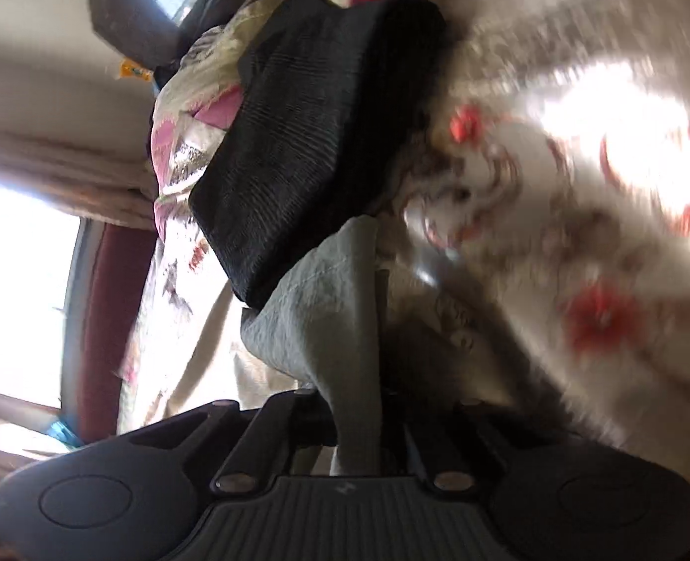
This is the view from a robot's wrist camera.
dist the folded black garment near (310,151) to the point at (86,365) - 236 centimetres
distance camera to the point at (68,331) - 189 centimetres
